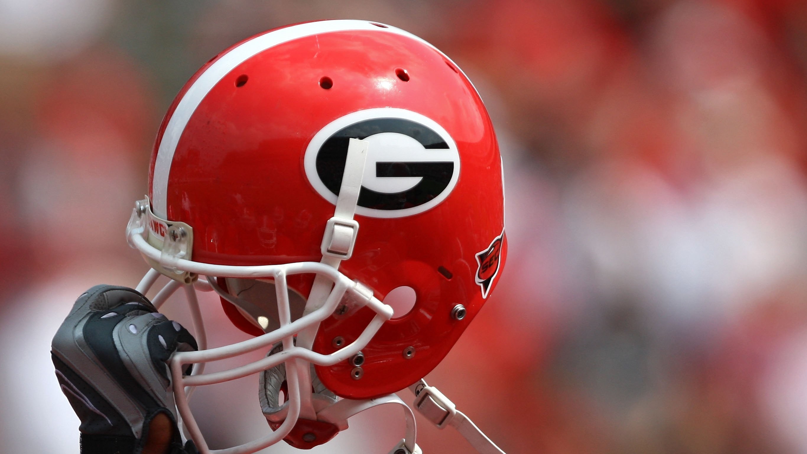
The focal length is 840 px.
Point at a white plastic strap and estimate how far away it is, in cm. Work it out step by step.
Position in the image: (333, 254)
Endpoints: (302, 414), (360, 140)
Span in the image = sqrt((360 - 302)^2 + (414 - 140)^2) = 280 px
True span: about 20.9 cm
Distance = focal length * true span / span in the image = 840 * 20.9 / 280 = 62.7 cm
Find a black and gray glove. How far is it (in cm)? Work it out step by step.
Position in the image: (118, 369)
Endpoints: (108, 285), (127, 453)
Span in the image = sqrt((127 - 108)^2 + (453 - 285)^2) = 169 px
True span: about 12.8 cm
Distance = focal length * true span / span in the image = 840 * 12.8 / 169 = 63.6 cm
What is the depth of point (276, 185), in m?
0.623
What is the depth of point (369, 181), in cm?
62.8
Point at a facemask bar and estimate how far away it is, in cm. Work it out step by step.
Position in the image: (264, 342)
Endpoints: (174, 385), (365, 293)
Span in the image = sqrt((365 - 174)^2 + (385 - 293)^2) = 212 px
True span: about 16.2 cm
Distance = focal length * true span / span in the image = 840 * 16.2 / 212 = 64.2 cm
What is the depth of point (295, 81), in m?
0.640
